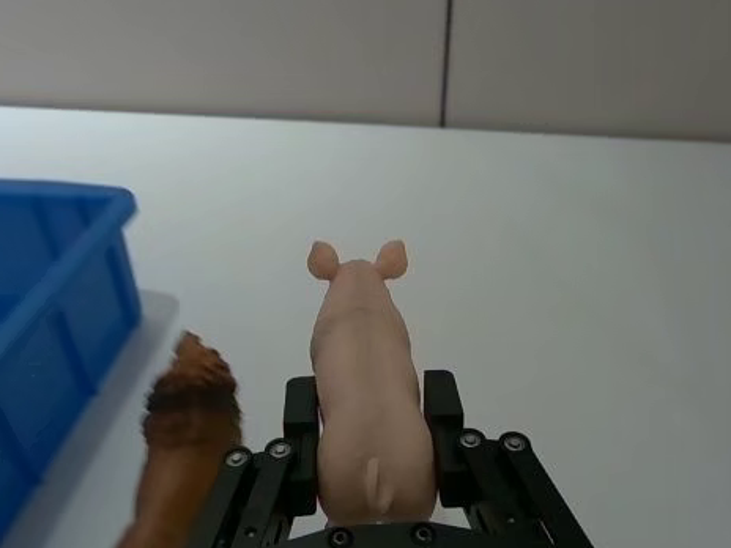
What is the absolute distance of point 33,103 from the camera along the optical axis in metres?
0.572

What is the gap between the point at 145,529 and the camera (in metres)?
0.182

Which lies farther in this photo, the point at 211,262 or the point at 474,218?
the point at 474,218

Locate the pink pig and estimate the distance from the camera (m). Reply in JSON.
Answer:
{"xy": [361, 347], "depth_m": 0.166}

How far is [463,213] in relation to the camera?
1.372ft

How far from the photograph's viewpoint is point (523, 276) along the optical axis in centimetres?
36.7

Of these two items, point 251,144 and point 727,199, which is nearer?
point 727,199

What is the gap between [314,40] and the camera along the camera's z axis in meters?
0.500

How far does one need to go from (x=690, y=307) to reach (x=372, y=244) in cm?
18.4

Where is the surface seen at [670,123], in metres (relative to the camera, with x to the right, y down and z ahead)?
(0.246, -0.122, 0.496)

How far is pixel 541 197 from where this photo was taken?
0.433 metres

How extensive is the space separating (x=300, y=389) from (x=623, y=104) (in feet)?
1.413

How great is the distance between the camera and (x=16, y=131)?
52.2 centimetres

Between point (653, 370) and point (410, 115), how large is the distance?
303 millimetres

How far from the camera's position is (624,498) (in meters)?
0.255

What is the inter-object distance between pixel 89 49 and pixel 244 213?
25.3 cm

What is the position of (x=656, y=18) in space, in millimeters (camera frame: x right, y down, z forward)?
(215, -190, 449)

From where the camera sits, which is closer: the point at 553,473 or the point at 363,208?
the point at 553,473
